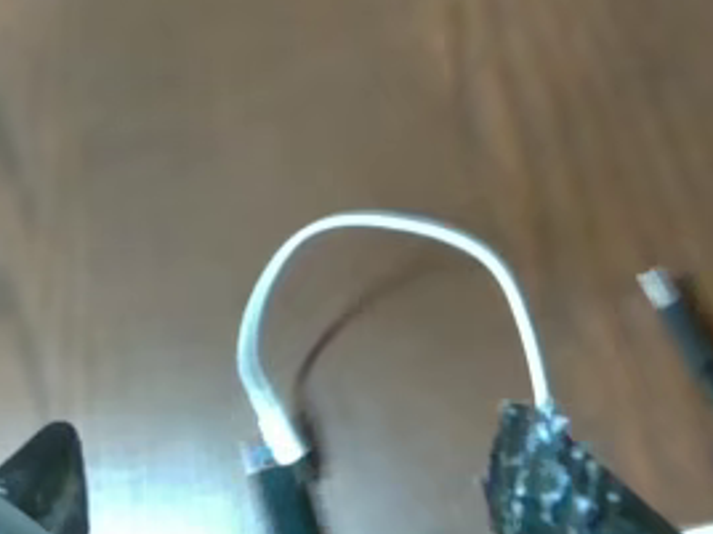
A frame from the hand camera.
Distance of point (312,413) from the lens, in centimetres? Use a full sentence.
Looking through the camera, point (312,413) is about 30.2 centimetres away.
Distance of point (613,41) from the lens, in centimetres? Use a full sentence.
Looking through the camera, point (613,41) is about 33.3 centimetres away.
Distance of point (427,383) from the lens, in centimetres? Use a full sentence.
Looking through the camera, point (427,383) is about 29.8 centimetres away.
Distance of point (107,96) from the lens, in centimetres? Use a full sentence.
Looking through the camera, point (107,96) is about 37.9 centimetres away.
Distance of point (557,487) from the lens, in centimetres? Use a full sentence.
Looking through the camera, point (557,487) is about 8.1 centimetres away.
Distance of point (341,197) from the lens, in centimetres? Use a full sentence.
Looking through the camera, point (341,197) is about 33.3 centimetres away.
